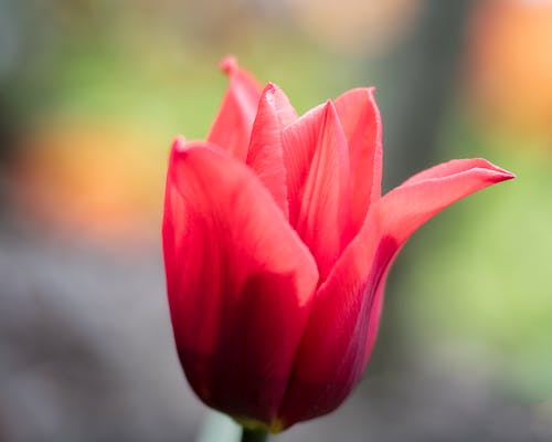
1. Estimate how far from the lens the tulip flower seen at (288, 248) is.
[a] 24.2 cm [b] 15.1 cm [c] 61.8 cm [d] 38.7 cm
a
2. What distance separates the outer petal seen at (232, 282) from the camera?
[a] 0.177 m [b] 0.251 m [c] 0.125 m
b
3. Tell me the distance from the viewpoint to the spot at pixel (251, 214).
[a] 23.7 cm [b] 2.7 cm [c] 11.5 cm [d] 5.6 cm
a
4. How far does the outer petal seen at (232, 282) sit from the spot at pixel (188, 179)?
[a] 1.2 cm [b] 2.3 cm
b
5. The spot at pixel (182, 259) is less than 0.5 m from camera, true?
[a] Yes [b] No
a
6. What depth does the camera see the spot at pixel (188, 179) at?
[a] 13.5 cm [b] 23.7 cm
b
